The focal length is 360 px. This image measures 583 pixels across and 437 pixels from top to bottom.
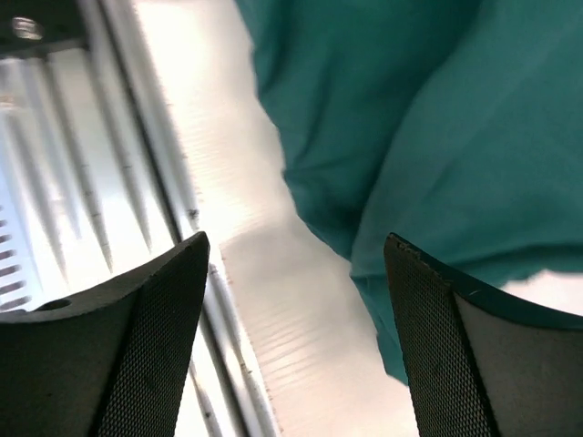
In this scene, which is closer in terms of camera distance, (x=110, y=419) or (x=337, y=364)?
(x=110, y=419)

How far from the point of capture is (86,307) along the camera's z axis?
76 mm

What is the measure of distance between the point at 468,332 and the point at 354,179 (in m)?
0.181

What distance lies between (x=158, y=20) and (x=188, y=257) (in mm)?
219

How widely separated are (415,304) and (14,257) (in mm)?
254

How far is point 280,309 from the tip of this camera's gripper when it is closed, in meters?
0.126

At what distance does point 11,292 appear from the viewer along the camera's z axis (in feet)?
0.756

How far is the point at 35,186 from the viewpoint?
238 millimetres

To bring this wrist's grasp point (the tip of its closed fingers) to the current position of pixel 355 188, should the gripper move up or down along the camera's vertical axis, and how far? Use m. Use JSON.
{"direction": "up", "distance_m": 0.039}

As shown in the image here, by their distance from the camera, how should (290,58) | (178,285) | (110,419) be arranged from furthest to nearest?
(290,58)
(178,285)
(110,419)

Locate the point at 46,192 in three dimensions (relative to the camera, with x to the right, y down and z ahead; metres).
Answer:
(-0.170, -0.019, 0.239)

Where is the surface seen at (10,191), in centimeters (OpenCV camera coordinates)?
(-19.0, -1.9, 23.5)

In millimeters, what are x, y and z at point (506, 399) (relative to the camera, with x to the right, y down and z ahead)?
(38, 33, 64)

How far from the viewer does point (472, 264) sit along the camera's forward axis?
0.801 ft

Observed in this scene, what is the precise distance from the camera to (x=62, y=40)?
0.797 feet

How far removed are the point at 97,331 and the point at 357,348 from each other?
234 millimetres

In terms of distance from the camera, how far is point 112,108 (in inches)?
9.92

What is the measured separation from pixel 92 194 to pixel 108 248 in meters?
0.040

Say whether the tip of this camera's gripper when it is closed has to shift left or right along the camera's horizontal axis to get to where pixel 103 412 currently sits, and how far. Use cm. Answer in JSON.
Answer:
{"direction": "left", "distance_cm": 3.9}

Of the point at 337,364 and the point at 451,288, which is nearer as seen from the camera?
the point at 451,288

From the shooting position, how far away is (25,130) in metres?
0.240

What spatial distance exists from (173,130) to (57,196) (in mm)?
90

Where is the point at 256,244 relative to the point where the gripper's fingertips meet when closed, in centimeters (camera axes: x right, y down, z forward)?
(-2.8, 0.1, 11.6)

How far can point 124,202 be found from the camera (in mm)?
249

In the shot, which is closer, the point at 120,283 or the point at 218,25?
the point at 120,283

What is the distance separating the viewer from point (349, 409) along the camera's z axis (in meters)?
0.269

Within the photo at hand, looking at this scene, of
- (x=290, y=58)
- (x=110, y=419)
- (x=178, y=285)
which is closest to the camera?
(x=110, y=419)
